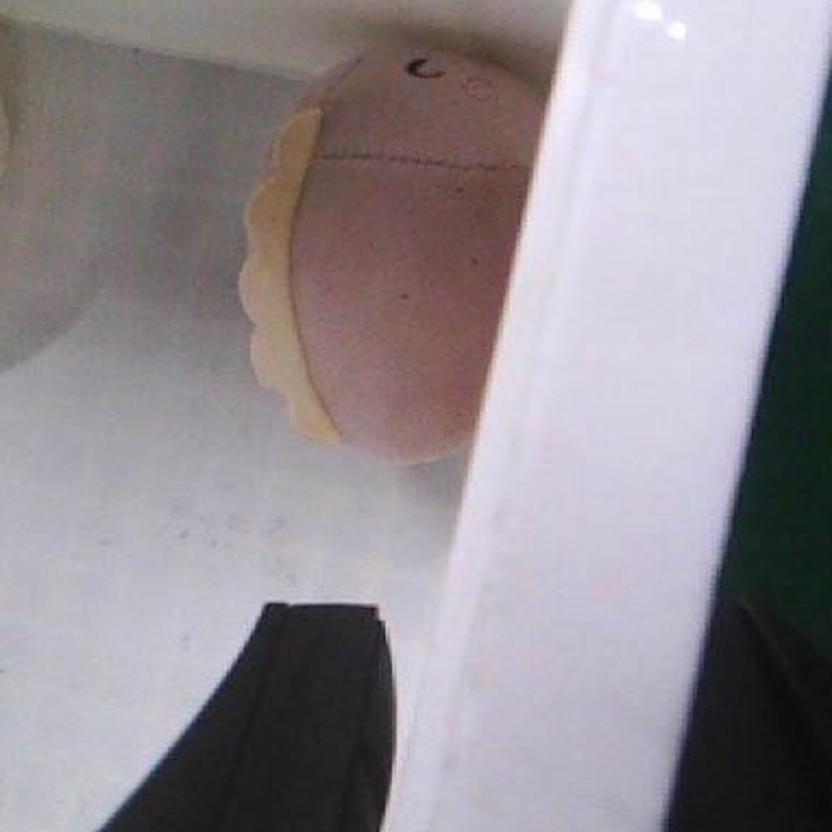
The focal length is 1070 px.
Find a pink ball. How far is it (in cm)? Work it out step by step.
Location: (382, 221)
Edges: (336, 438), (419, 51)
Span in pixels = √((419 - 336)² + (438 - 51)²) = 396 px
Physical span ≈ 8.4 cm
Depth = focal length · physical span / span in pixels = 1070 · 8.4 / 396 = 22.7 cm
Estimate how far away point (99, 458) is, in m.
0.300
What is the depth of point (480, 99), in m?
0.224
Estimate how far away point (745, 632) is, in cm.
10.5
